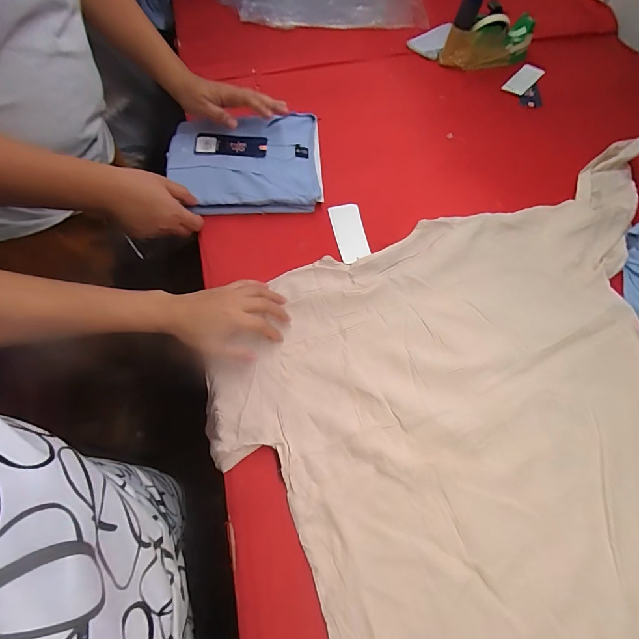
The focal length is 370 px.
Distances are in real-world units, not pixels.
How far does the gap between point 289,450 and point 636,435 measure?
1.367 feet

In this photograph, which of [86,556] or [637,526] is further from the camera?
[637,526]

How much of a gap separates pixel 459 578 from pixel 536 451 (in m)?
0.168

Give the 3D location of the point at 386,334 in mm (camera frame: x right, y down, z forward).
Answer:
(92, 21, 508)

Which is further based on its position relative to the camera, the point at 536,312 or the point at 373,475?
the point at 536,312

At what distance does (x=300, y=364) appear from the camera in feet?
1.609

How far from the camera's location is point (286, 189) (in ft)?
1.963

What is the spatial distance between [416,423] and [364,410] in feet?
0.211

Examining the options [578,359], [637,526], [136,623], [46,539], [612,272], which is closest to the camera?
[46,539]

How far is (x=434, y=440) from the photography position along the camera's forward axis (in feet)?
1.435

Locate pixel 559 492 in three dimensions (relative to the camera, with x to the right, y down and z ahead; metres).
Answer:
(0.272, 0.195, 0.415)

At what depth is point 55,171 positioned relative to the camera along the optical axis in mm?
440

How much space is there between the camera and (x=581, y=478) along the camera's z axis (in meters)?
0.421

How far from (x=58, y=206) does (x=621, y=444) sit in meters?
0.763

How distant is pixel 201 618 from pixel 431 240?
3.390 feet

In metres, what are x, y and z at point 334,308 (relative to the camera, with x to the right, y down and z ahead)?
(0.022, -0.015, 0.528)

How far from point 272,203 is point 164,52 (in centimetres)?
28.3

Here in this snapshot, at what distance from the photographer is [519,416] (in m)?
0.452

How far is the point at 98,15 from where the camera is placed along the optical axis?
581 mm

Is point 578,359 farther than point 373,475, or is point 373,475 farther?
point 578,359

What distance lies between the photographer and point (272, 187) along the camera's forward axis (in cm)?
60.0

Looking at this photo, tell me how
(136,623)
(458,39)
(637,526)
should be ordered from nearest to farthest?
(136,623) < (637,526) < (458,39)

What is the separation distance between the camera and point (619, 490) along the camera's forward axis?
41.6cm
